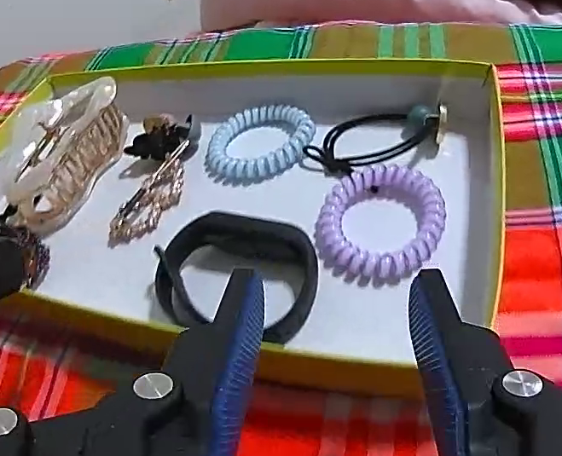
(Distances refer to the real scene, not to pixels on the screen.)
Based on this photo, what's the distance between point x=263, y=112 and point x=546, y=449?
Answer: about 23.5 cm
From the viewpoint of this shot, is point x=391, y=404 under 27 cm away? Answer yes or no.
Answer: yes
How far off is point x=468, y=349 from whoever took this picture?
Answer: about 9.0 cm
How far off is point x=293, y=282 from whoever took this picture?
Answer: about 20.7 cm
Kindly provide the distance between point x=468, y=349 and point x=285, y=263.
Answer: about 12.6 cm
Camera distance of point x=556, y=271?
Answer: about 18.2 cm
